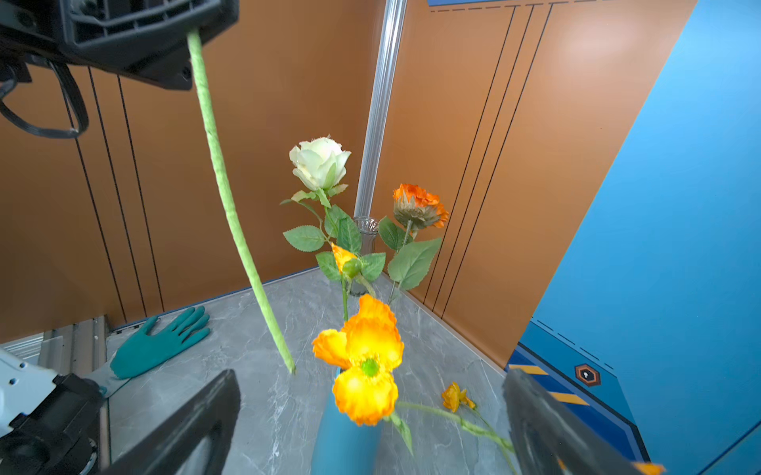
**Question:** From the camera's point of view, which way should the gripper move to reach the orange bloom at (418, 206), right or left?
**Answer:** Right.

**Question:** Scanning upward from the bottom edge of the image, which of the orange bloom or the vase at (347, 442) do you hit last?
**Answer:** The orange bloom.

